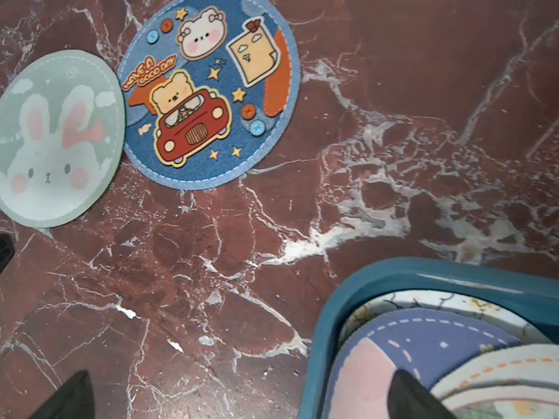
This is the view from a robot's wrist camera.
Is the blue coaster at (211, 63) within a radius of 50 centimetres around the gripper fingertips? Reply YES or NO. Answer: YES
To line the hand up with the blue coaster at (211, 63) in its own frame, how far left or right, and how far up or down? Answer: left by 2.6 centimetres, up by 4.8 centimetres
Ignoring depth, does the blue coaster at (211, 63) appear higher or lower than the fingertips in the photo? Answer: higher
